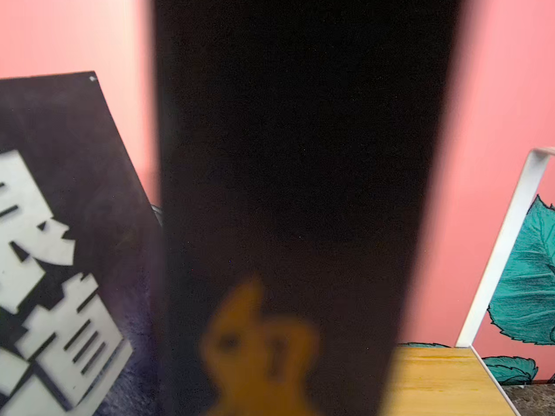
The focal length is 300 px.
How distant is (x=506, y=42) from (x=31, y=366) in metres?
0.409

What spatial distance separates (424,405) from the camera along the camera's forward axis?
210 millimetres

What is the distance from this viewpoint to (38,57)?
26.2 cm

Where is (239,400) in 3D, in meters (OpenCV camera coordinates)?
(-0.015, 0.070, 0.111)

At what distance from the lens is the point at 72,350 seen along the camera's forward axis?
0.333ft

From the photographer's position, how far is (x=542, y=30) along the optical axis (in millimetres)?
304

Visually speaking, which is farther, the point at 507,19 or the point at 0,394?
the point at 507,19

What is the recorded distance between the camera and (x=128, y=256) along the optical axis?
0.138m

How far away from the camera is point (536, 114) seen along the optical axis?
33.3 centimetres

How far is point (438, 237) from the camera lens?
0.378 meters

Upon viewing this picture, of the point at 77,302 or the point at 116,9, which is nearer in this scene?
the point at 77,302

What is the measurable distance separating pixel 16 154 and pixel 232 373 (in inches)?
4.65

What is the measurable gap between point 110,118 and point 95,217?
0.049 metres

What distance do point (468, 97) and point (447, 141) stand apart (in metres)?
0.041

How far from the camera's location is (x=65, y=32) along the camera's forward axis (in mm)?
259

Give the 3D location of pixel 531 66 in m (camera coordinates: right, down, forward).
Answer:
(0.236, -0.125, 0.315)

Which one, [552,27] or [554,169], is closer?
[552,27]

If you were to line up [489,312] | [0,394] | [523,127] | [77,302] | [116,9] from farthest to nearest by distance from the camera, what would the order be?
[489,312]
[523,127]
[116,9]
[77,302]
[0,394]

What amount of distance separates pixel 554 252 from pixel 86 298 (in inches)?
19.72

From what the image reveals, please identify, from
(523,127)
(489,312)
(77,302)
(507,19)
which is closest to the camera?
(77,302)

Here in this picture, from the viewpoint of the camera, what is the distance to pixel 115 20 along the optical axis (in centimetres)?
26.1

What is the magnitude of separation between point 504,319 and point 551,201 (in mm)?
161

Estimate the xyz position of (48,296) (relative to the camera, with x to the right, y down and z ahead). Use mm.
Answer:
(-83, 30, 97)
